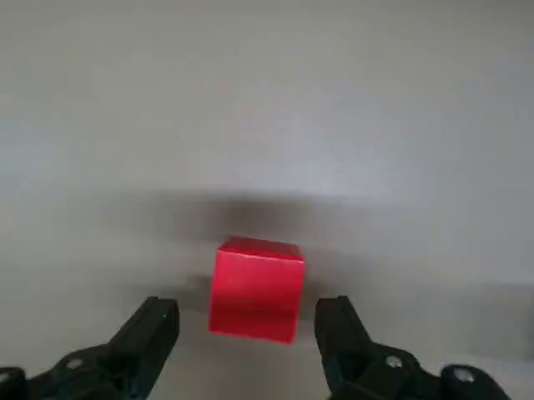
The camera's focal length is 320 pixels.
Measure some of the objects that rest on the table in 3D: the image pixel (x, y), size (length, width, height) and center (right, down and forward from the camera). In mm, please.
red cube: [257, 287], [49, 48, 47], [-5, 50, 198] mm

